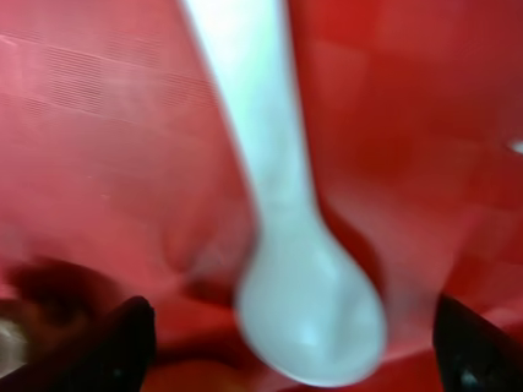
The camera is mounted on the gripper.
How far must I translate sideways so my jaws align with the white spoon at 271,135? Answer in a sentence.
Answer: The TCP must translate sideways to align with the white spoon at 271,135, by 4 mm left.
